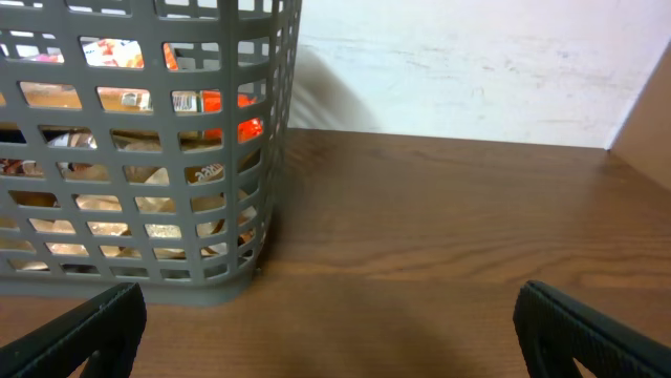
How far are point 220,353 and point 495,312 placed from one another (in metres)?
0.237

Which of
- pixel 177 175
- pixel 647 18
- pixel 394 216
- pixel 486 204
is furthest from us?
pixel 647 18

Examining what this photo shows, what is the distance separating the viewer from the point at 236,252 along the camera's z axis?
0.257m

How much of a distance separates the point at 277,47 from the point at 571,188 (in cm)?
50.2

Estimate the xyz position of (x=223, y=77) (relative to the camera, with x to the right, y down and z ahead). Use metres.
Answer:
(-0.054, -0.055, 0.169)

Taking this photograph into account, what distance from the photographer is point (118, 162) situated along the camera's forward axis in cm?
18.8

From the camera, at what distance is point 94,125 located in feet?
0.568

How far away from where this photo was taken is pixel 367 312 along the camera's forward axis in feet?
0.970

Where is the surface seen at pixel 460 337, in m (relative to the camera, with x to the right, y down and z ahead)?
(0.107, 0.125, 0.281)

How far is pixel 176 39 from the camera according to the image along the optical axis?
0.150 metres

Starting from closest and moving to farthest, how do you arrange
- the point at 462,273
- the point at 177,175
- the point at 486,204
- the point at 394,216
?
the point at 177,175 → the point at 462,273 → the point at 394,216 → the point at 486,204

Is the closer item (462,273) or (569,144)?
(462,273)

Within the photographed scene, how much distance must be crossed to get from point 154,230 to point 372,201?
270 millimetres

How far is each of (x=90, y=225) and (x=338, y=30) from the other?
44.4 cm

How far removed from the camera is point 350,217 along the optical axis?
1.338ft

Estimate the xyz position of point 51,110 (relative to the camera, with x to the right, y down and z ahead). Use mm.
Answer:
(-140, -38, 168)

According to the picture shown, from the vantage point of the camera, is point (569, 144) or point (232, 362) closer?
point (232, 362)

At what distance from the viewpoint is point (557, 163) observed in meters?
0.578

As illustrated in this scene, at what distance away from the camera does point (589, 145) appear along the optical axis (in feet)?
2.101

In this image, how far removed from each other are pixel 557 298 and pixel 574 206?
0.480 m

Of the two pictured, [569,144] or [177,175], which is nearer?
[177,175]

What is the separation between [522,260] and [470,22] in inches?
14.70

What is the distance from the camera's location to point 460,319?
0.969 feet
